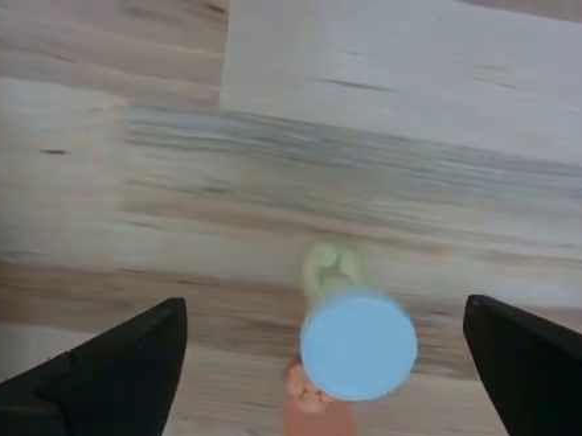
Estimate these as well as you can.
(1) If y coordinates were measured upward from the bottom edge of the photo, which of the white-capped greenish bottle seen at 356,345 or the pink bottle seen at 310,422 would have the smaller y?
A) the white-capped greenish bottle
B) the pink bottle
Solution: B
(2) If this photo were flipped upside down, would the pink bottle seen at 310,422 appear below the white-capped greenish bottle seen at 356,345?
A) no
B) yes
Solution: A
